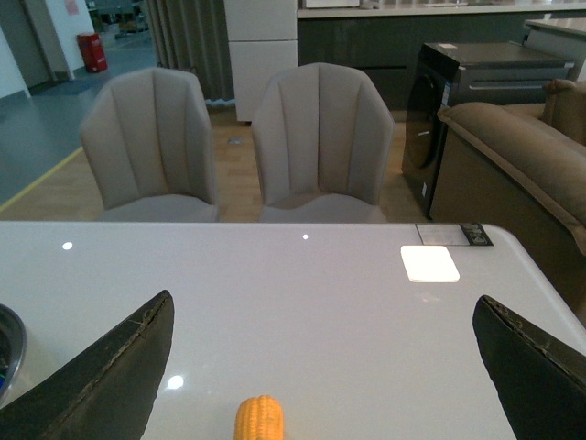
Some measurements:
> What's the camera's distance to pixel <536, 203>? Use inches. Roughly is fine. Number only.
44
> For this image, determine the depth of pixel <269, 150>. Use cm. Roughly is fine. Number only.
121
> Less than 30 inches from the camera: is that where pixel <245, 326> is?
yes
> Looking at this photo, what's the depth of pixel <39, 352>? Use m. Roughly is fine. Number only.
0.38
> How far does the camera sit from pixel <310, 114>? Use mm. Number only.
1194
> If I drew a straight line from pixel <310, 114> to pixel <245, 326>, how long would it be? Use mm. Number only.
835
